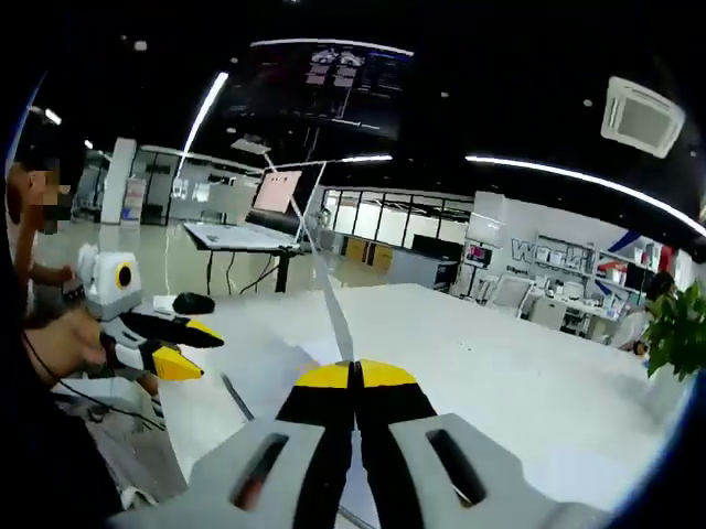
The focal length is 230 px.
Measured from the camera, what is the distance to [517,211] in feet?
13.683

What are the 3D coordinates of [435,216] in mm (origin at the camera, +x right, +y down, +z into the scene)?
(2054, -1131, 5567)

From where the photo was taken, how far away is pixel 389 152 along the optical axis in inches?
172.01

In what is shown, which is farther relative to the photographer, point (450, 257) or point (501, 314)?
point (450, 257)

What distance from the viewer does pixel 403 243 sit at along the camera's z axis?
5871 millimetres

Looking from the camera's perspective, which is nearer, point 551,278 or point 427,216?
point 551,278

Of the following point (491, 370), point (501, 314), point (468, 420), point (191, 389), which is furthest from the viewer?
point (501, 314)

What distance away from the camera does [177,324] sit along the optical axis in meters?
0.199

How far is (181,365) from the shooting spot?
14.5 centimetres

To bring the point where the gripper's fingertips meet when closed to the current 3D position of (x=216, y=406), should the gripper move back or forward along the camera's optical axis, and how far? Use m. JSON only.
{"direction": "forward", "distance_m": 0.075}

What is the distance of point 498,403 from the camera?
0.924 ft

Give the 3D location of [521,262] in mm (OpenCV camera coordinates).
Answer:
(3657, 35, 4141)

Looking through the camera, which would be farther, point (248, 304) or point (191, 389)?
point (248, 304)

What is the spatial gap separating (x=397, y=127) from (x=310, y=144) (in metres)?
0.300

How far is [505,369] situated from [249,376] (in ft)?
1.681

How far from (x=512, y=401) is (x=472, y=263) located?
9.332 feet

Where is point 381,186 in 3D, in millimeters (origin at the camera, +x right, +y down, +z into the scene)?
(716, -1958, 5876)

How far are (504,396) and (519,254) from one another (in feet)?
16.902

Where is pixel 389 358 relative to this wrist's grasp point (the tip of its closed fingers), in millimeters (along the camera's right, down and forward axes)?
(59, 134, 292)

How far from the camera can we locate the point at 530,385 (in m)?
0.330

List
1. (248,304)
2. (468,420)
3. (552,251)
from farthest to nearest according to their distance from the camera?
(552,251), (248,304), (468,420)

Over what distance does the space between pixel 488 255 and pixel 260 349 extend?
3.077 meters

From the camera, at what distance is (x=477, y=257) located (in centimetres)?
279.9

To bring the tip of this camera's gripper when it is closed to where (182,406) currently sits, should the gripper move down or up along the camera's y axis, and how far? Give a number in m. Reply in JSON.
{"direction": "down", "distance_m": 0.115}

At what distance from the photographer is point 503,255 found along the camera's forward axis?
14.640 ft

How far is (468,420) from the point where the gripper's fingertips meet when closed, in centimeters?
26.2

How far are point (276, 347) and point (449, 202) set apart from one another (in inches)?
231.54
